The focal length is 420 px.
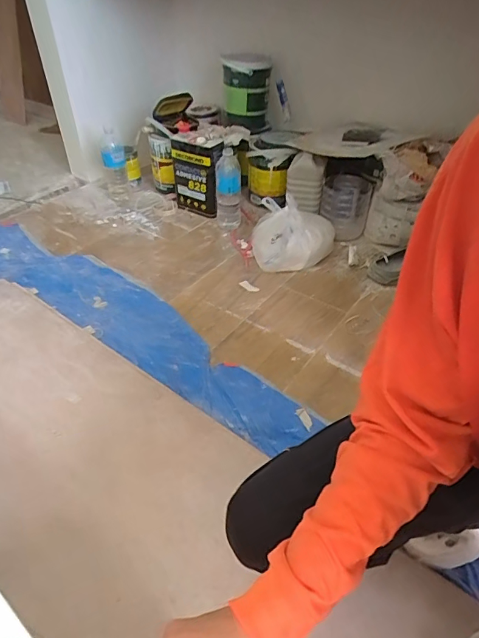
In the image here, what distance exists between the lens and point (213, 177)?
1.329 metres

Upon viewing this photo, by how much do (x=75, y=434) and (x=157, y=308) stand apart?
0.425 m

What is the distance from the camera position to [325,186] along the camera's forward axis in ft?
4.289

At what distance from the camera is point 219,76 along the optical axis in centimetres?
239.4

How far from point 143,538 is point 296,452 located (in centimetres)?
28.9

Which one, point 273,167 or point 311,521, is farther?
point 273,167

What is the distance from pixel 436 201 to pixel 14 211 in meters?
1.641

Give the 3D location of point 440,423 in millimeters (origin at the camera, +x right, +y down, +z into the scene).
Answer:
(176, 92, 371)

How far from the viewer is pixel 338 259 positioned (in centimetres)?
126.7

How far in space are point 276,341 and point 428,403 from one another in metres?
0.651

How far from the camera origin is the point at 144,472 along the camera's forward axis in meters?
0.729

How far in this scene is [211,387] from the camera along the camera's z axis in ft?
2.920

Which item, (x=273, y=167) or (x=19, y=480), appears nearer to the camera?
(x=19, y=480)

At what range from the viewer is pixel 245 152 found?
1.449 meters

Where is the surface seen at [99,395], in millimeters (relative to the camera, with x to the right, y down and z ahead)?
(-278, 153, 841)

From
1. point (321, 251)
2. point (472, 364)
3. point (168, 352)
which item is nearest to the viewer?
point (472, 364)

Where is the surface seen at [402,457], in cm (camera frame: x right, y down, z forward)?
(14.1, 12.0, 36.6)

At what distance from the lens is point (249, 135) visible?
4.842ft

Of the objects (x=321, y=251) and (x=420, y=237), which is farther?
(x=321, y=251)

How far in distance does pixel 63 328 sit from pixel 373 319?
76.1 cm

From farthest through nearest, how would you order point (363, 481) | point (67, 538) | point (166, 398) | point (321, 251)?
point (321, 251), point (166, 398), point (67, 538), point (363, 481)

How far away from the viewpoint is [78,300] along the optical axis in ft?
3.693

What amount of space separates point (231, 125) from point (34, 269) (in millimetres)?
796
